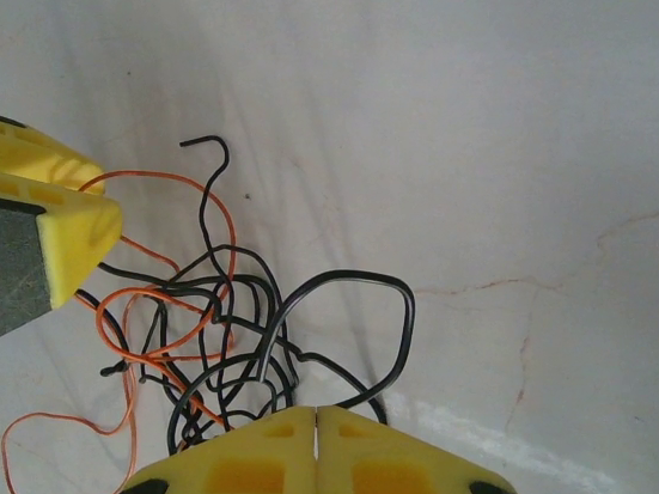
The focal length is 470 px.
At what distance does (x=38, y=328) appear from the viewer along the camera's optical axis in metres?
0.264

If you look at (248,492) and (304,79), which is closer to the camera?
(248,492)

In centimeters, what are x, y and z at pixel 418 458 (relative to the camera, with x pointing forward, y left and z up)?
(7.0, -1.3, -3.2)

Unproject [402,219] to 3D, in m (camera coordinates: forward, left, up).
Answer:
(0.155, -0.024, 0.009)

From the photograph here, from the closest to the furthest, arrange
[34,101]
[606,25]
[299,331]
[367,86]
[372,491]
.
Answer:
[372,491]
[606,25]
[367,86]
[299,331]
[34,101]

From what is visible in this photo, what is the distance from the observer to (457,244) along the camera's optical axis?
147 mm

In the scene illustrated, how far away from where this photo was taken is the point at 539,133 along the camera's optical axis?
13.4 centimetres

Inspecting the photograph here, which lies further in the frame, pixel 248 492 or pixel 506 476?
pixel 506 476

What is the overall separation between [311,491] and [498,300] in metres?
0.098

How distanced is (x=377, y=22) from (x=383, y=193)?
55mm

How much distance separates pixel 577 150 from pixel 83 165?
0.580 feet

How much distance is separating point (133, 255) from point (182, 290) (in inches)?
1.52

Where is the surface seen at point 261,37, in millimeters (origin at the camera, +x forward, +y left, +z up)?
(175, 25, 78)

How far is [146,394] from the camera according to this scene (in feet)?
0.731

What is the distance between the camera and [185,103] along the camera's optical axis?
0.196 meters

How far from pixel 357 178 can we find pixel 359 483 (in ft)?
0.357

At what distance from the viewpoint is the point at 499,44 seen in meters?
0.137

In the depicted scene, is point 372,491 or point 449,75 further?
point 449,75

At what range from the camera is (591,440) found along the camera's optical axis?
0.436 feet

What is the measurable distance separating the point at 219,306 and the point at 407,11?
126 mm

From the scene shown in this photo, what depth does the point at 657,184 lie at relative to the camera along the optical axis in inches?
4.79

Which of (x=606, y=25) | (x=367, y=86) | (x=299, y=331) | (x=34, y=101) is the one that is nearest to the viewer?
(x=606, y=25)

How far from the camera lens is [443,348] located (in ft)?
0.496
